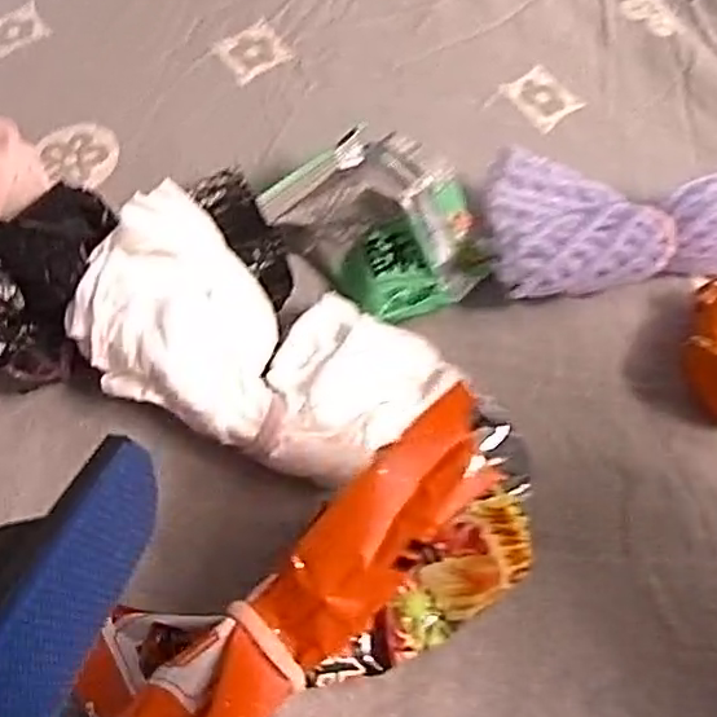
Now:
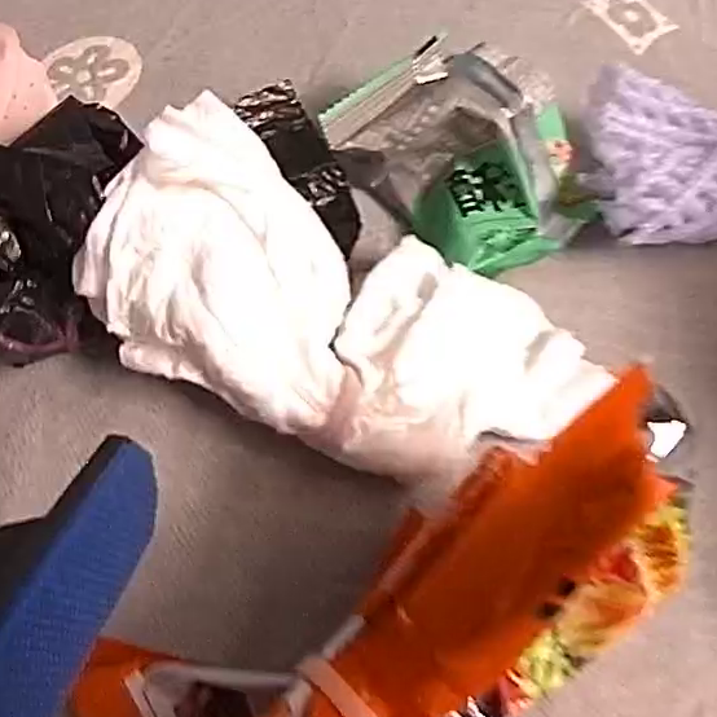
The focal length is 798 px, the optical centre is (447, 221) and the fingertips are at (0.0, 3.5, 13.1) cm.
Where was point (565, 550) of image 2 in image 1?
[413, 518]
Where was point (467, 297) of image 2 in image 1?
[374, 340]
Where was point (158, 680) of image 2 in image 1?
[126, 626]
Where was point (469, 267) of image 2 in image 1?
[378, 316]
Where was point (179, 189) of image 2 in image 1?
[146, 256]
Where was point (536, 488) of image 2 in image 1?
[392, 473]
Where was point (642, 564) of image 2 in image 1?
[491, 541]
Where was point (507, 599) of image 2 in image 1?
[371, 553]
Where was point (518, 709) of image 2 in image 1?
[404, 659]
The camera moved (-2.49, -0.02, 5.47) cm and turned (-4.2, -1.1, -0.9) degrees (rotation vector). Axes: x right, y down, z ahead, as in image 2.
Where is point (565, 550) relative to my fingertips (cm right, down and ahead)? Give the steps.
In image 1: (413, 518)
Lens distortion: too large to triangulate
Estimated depth ≈ 12.3 cm
Right of the camera ≈ 1.9 cm
Down from the camera ≈ 5.4 cm
Offset = (right, down, depth) - fingertips = (1.9, 5.4, 12.3) - (0.0, 3.5, 13.1) = (1.9, 1.9, -0.8) cm
Is that point where the fingertips would close? maybe
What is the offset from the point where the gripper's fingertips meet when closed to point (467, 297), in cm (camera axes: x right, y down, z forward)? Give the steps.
In image 1: (374, 340)
Lens distortion: small
With the camera's turn undone = (374, 340) rotated by (4.2, 1.1, 0.9) degrees = (389, 280)
Disparity in x = 389 - 467 = -78 px
Pixels from centre = 389 - 447 = -58 px
Depth = (focal length · move right - pixels from centre · move ahead) / disparity = (798 · (-2.49) - (-58) · 5.47) / (-78) = (-1987.02 - (-317.26)) / (-78) = -1669.76 / (-78) = 21.4 cm
Right of the camera = (x - centre x) · depth / focal length = (467 - 447) · 21.4 / 798 = 0.5 cm
Down from the camera = (y - centre y) · depth / focal length = (297 - 221) · 21.4 / 798 = 2.0 cm
Offset = (right, down, depth) - fingertips = (0.5, 2.0, 21.4) - (0.0, 3.5, 13.1) = (0.5, -1.5, 8.3) cm
Is that point where the fingertips would close? no
